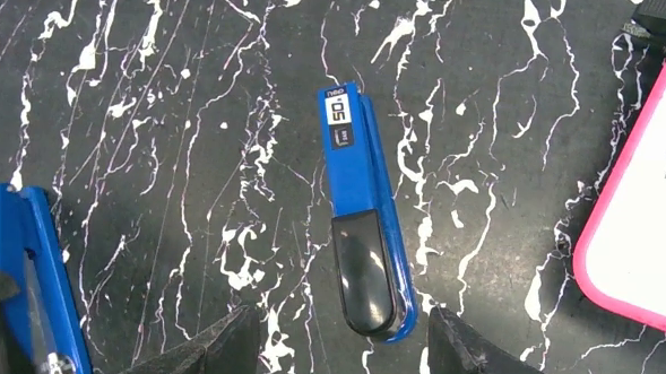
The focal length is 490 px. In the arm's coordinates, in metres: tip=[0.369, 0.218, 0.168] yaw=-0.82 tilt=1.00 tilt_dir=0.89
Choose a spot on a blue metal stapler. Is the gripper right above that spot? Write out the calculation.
Blue metal stapler: pixel (14, 243)
Going straight down, the gripper lands at: (389, 316)
Error right in the image ≈ -0.246 m
Error up in the image ≈ 0.048 m
Image right, in the arm's axes = (cos(yaw), sin(yaw)) = (cos(-0.82), sin(-0.82)) = (0.682, -0.731)
Image up, in the arm's axes = (-sin(yaw), cos(yaw)) = (0.731, 0.682)
Move = error right × image right + error up × image up = -0.246 × (0.682, -0.731) + 0.048 × (0.731, 0.682) = (-0.133, 0.213) m
Goal = tip + move = (0.369, 0.218) + (-0.133, 0.213) = (0.236, 0.431) m
Length of the move = √((-0.133)² + 0.213²) = 0.251 m
Lined up (within 0.02 m)? 0.251 ≥ 0.02, so no
